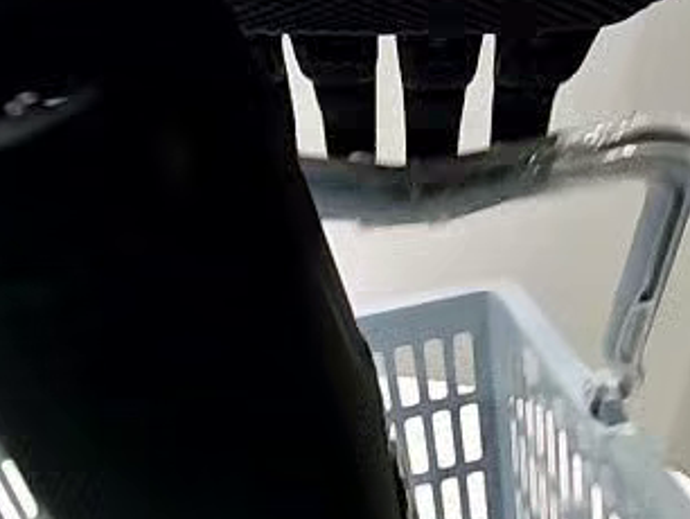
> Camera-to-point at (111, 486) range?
2.5 inches.
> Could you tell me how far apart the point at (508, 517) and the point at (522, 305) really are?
5.4 inches.
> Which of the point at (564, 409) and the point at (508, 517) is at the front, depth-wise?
The point at (564, 409).
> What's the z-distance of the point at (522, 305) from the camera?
12.3 inches.
